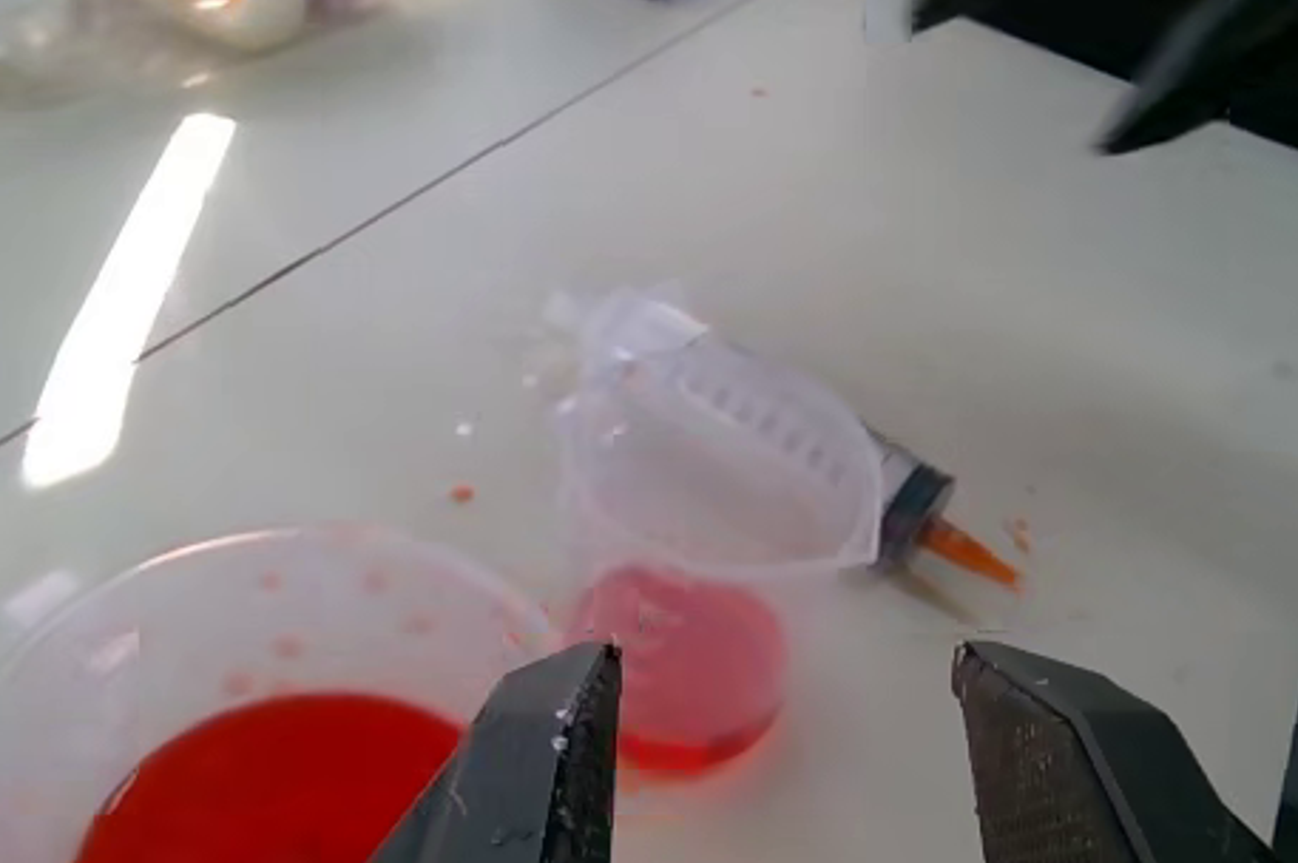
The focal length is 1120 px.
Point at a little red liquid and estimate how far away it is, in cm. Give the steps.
Location: (663, 628)
Edges: (653, 573), (729, 759)
Size in pixels = √((729 - 653)² + (759 - 573)²) = 201 px
Actual size ≈ 5.4 cm
Depth = focal length × actual size / size in pixels = 1120 × 5.4 / 201 = 30.1 cm
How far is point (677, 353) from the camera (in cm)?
40.8
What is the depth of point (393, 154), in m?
0.478
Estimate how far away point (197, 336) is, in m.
0.383
